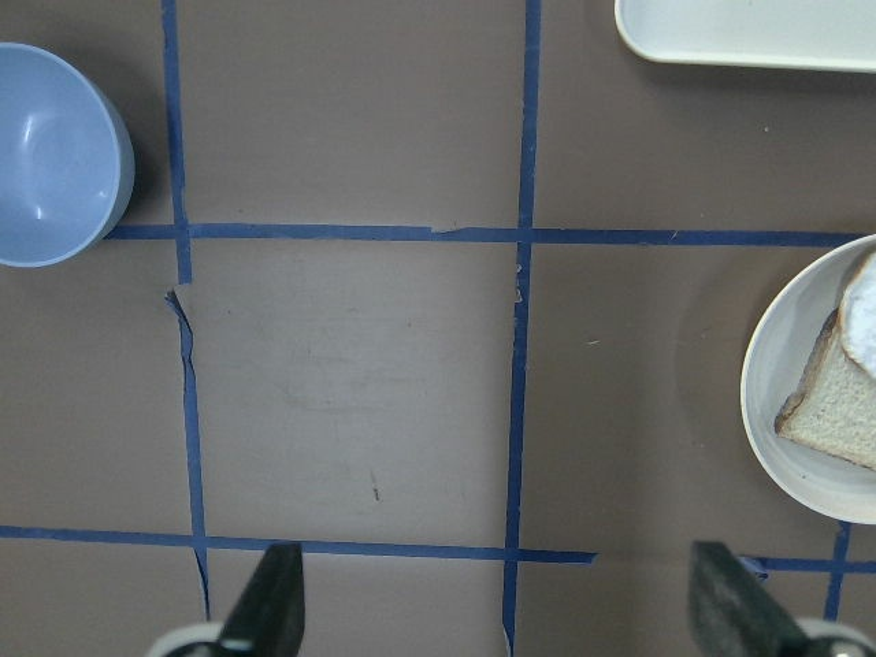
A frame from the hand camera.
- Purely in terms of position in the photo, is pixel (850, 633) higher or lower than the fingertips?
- Lower
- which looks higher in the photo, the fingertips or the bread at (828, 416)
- The bread at (828, 416)
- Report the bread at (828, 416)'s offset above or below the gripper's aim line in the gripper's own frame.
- Down by 31 mm
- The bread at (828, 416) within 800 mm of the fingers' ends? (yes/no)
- Yes
